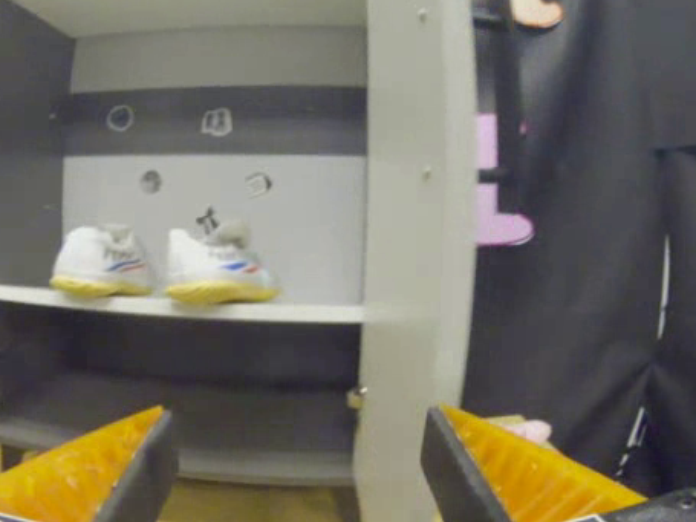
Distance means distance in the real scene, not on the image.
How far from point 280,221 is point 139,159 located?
25.3 centimetres

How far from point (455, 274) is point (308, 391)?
544 millimetres

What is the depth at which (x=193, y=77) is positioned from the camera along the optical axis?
69.8cm

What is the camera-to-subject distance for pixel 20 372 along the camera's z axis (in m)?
0.55

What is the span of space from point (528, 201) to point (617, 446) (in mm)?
773

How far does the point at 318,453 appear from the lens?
0.52 meters

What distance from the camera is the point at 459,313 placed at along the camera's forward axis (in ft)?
0.70

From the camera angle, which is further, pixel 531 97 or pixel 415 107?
pixel 531 97

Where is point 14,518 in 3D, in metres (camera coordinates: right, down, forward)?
(-0.063, 0.060, 0.067)

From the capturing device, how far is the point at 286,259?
738 millimetres

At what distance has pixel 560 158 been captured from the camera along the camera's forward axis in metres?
0.99

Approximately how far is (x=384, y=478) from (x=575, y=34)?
113.9cm

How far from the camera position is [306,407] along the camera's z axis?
64.1cm

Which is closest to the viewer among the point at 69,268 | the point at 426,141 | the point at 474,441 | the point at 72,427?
the point at 474,441

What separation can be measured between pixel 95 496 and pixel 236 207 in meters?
0.66

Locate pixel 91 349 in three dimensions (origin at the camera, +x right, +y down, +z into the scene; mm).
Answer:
(-418, 174, 716)

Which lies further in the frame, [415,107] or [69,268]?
[69,268]

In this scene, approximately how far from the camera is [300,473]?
0.47 metres

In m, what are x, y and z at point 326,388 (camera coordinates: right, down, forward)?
(-0.029, 0.218, 0.716)

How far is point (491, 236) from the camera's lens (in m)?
0.99

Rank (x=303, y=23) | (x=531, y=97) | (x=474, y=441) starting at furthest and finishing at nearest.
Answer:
(x=531, y=97)
(x=303, y=23)
(x=474, y=441)

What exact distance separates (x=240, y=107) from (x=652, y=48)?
38.85 inches
